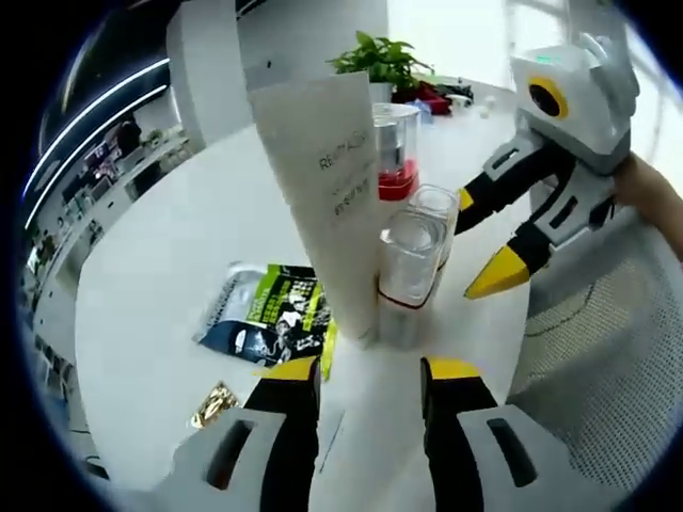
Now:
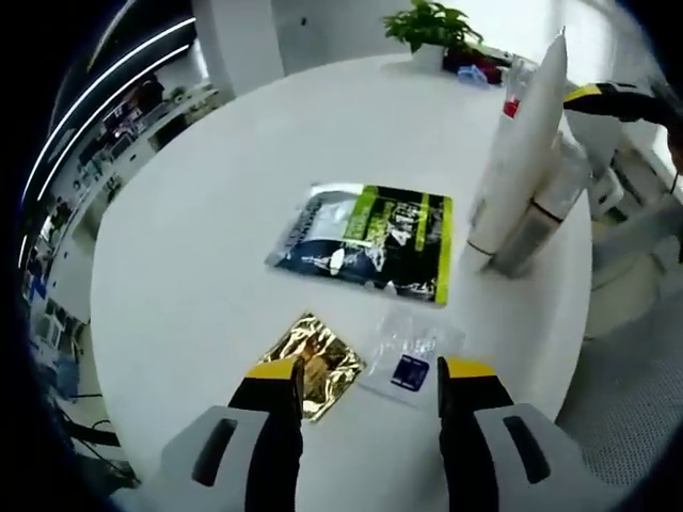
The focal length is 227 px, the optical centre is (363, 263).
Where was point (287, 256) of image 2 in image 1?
[207, 335]
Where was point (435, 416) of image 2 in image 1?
[320, 476]
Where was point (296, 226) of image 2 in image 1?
[215, 307]
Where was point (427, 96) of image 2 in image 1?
hidden
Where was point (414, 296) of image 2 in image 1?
hidden
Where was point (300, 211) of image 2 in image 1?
[219, 291]
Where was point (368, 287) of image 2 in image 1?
[261, 365]
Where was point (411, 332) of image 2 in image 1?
hidden
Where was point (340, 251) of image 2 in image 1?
[243, 332]
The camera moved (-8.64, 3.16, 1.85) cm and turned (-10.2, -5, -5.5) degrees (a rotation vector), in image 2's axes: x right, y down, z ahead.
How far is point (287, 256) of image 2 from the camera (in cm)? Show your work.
Match in image 1: (207, 335)
Lens distortion: too large to triangulate
Depth ≈ 19.8 cm
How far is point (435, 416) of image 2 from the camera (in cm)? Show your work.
Match in image 1: (320, 476)
Lens distortion: too large to triangulate
Depth ≈ 12.4 cm
